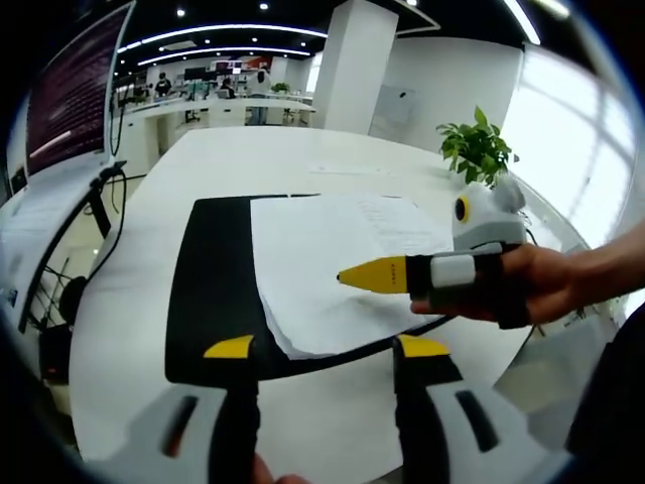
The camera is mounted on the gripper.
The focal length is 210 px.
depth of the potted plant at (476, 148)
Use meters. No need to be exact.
roughly 0.66 m

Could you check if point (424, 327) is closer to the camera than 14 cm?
nope

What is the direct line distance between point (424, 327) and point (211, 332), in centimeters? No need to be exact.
roughly 25 cm

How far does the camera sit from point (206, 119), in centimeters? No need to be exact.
roughly 411 cm

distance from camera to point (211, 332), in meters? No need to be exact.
roughly 0.18 m

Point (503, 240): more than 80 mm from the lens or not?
yep

